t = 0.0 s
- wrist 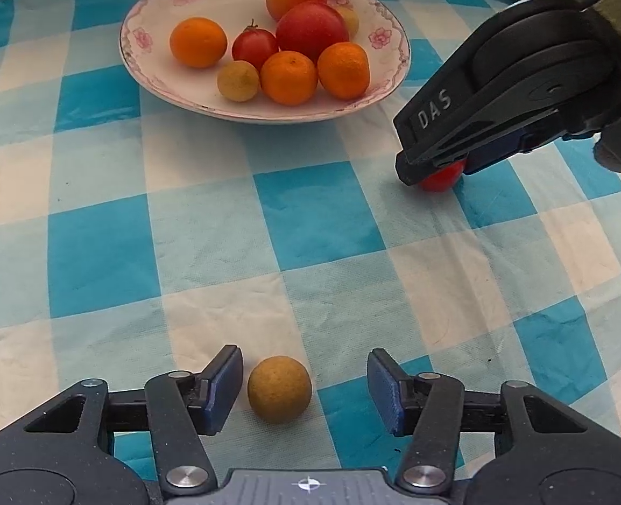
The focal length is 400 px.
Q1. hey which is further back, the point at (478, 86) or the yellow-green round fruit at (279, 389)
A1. The yellow-green round fruit at (279, 389).

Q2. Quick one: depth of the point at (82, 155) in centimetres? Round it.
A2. 20 centimeters.

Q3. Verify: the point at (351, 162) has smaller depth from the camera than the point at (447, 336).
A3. No.

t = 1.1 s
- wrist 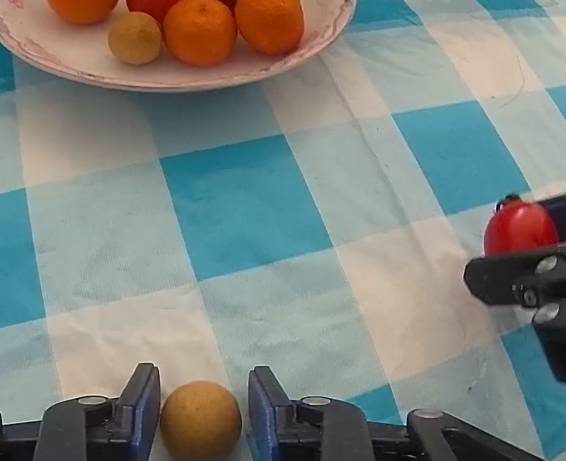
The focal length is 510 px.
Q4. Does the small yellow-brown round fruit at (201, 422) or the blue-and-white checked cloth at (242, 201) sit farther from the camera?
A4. The blue-and-white checked cloth.

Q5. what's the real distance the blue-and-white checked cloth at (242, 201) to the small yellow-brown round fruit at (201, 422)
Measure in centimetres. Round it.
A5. 10 centimeters.

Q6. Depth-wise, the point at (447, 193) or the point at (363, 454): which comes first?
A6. The point at (363, 454).

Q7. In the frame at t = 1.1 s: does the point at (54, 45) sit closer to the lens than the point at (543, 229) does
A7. No.

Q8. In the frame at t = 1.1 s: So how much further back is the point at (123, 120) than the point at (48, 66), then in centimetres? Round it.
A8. 4 centimeters.

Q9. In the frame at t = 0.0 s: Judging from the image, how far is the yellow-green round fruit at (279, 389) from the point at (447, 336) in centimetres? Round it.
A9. 9 centimeters.

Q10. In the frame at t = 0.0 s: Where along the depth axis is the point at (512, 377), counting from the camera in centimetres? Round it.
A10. 18 centimeters.

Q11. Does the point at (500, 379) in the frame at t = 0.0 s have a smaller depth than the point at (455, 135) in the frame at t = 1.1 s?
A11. Yes.

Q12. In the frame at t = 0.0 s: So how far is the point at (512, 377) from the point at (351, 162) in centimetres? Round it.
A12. 15 centimeters.

